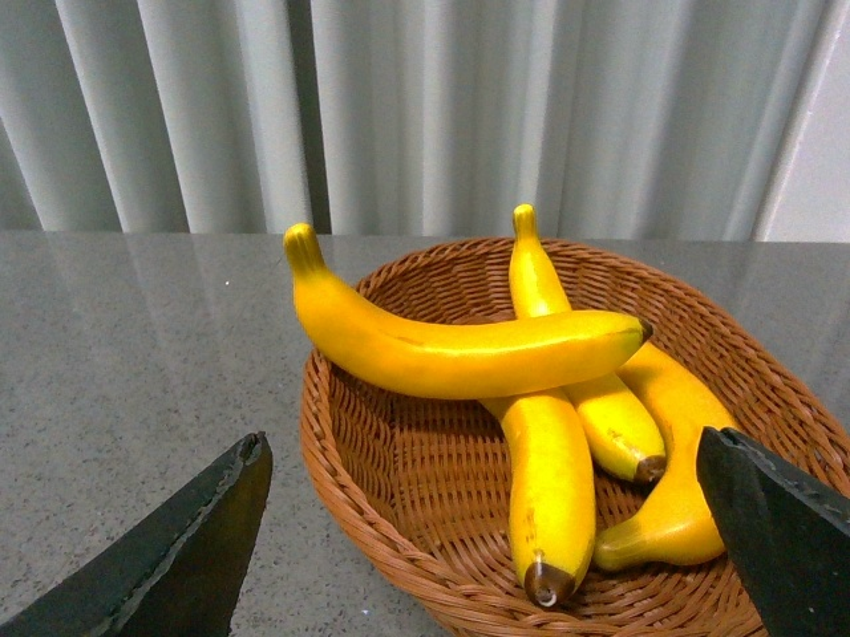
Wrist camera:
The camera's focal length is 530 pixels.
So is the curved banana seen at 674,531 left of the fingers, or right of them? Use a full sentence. The curved banana seen at 674,531 lies to the gripper's right.
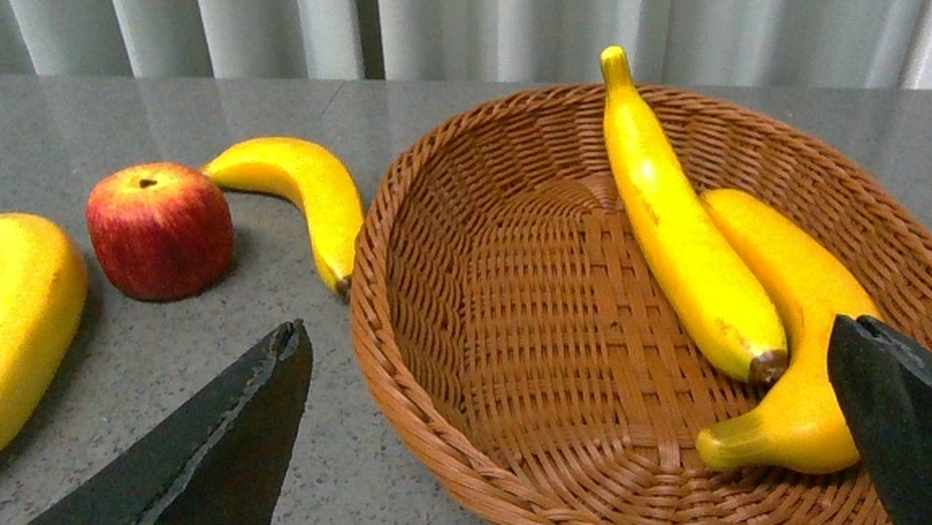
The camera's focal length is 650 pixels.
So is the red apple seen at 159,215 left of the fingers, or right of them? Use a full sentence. The red apple seen at 159,215 lies to the gripper's left.
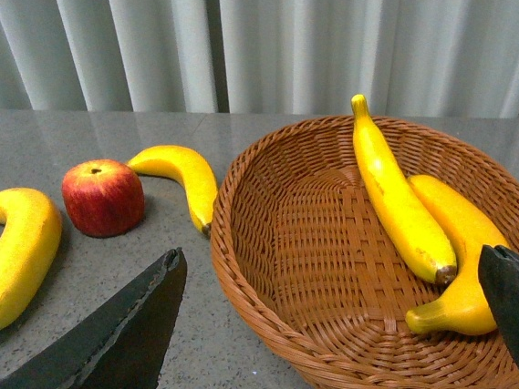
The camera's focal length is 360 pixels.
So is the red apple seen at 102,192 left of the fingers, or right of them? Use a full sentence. The red apple seen at 102,192 lies to the gripper's left.
